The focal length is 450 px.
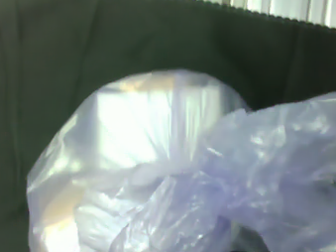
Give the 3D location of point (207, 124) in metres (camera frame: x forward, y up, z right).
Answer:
(0.344, 0.001, 0.031)

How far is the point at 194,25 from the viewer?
449 millimetres

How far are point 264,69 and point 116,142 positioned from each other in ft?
0.622

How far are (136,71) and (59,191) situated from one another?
167 millimetres

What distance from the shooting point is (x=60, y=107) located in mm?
441

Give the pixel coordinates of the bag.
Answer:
(227, 196)

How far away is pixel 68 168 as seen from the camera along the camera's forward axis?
1.086ft

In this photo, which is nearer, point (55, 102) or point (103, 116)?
point (103, 116)

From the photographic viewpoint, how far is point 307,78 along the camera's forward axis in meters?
0.446

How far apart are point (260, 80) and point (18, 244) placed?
0.932 ft

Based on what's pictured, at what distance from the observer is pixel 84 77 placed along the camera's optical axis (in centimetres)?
44.4

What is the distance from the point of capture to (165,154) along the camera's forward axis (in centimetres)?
32.4

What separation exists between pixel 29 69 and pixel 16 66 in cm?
1.3

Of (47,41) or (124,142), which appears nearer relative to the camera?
(124,142)

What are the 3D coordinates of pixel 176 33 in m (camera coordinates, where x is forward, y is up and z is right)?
(0.448, 0.092, 0.009)

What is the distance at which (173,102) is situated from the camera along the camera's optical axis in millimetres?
348

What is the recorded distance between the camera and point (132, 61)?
17.54 inches

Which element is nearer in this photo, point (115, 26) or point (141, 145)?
point (141, 145)
